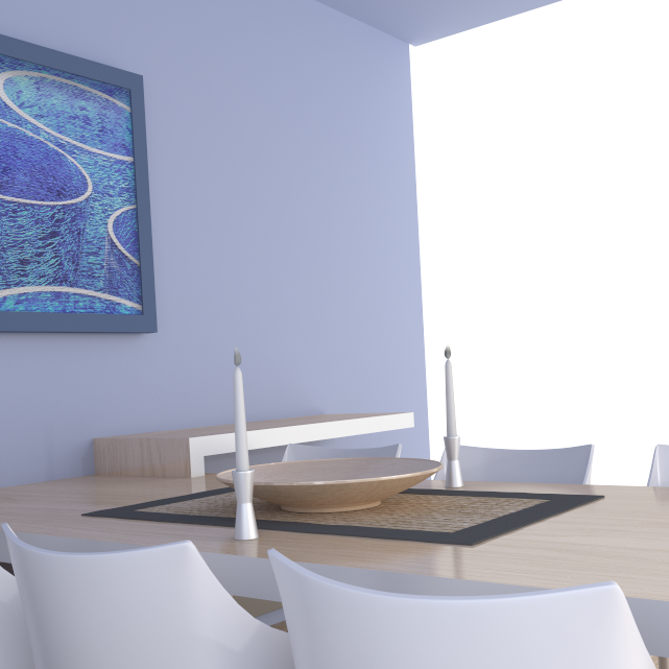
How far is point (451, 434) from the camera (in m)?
2.236
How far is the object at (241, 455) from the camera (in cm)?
167.1
